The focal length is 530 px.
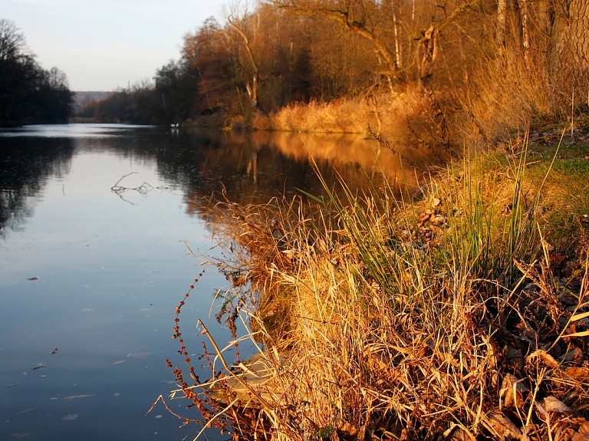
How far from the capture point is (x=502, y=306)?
2717 millimetres

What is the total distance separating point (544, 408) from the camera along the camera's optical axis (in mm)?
2223

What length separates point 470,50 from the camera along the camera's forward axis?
56.5ft

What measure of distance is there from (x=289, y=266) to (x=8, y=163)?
14.2 m

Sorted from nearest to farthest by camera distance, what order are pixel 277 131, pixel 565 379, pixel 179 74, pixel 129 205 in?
pixel 565 379
pixel 129 205
pixel 277 131
pixel 179 74

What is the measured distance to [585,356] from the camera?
251 centimetres

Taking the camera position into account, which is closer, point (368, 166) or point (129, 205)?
point (129, 205)

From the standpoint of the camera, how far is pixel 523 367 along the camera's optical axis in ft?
8.16

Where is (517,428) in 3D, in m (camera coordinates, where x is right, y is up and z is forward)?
(0.93, -0.87, 2.20)

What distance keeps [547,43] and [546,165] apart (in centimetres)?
587

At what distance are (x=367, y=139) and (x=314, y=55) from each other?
15.4 m

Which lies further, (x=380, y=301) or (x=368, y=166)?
(x=368, y=166)

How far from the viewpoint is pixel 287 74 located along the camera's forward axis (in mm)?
40938

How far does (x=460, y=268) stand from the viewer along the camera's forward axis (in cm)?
266

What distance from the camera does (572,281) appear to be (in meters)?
3.22

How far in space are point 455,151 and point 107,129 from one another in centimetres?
4340

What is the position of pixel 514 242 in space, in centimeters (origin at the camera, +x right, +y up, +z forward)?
(133, -13, 317)

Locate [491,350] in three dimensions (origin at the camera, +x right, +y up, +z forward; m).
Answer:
(0.88, -0.58, 2.35)

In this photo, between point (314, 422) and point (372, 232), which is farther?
point (372, 232)

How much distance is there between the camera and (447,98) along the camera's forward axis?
14852mm

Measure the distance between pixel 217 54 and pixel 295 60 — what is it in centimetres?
811

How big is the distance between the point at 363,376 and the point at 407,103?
15.8m

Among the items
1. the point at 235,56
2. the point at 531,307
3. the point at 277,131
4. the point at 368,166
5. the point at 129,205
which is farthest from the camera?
the point at 235,56
